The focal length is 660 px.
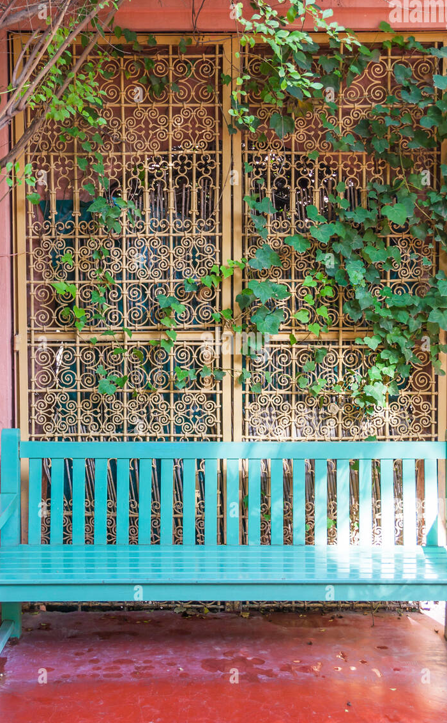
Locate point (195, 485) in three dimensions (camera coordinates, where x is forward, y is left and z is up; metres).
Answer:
(3.76, 0.16, -0.71)

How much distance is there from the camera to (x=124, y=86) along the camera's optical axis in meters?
3.92

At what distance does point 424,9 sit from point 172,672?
388 cm

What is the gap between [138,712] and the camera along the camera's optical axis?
2.89 m

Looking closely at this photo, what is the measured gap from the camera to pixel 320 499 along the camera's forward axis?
12.0ft

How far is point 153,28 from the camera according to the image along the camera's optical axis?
12.6 feet

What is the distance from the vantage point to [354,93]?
3892 mm

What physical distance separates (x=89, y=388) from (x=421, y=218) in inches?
87.8

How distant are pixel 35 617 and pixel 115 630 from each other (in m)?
0.52

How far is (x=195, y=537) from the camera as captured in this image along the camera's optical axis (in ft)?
12.8

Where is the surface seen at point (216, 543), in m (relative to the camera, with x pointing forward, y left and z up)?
(3.65, 0.04, -1.02)

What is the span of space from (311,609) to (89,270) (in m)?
2.44

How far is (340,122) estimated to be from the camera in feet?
12.8

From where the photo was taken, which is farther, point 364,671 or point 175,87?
point 175,87

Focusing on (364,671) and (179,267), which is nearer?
(364,671)

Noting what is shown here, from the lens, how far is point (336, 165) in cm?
392

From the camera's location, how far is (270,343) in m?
3.94

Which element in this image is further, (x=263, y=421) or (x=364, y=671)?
(x=263, y=421)

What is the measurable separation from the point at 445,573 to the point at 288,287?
5.90 feet

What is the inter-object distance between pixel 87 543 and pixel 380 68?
3252 millimetres

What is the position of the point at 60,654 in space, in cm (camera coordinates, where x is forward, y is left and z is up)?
(345, 86, -155)
